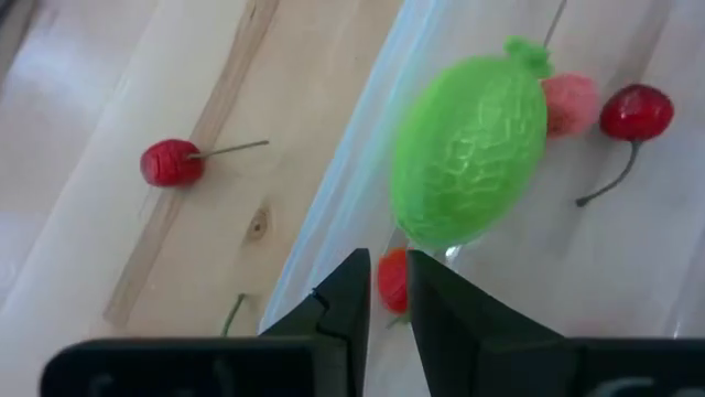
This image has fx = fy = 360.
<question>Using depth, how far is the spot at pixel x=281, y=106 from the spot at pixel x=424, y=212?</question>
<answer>9.2 centimetres</answer>
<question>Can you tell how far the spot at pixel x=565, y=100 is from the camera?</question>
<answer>14.3 centimetres</answer>
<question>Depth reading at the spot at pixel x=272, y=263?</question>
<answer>15.9 centimetres</answer>
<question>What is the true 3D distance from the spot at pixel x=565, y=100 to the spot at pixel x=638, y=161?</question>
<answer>4.7 centimetres</answer>
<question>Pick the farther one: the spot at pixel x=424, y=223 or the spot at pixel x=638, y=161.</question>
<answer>the spot at pixel x=638, y=161</answer>
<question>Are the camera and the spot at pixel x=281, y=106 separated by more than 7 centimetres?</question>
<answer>yes</answer>
